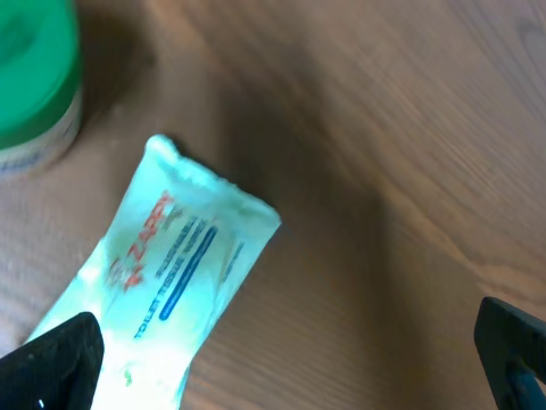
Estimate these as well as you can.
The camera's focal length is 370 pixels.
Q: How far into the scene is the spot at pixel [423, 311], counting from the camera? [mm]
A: Around 281 mm.
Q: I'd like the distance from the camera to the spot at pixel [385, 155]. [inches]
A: It's 10.7 in away.
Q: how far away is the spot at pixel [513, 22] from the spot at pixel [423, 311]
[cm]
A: About 30.4 cm apart.
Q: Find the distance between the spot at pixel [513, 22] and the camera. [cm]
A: About 36.1 cm.
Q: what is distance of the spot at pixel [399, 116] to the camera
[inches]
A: About 11.1 in from the camera.
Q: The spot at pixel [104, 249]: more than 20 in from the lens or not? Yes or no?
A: no
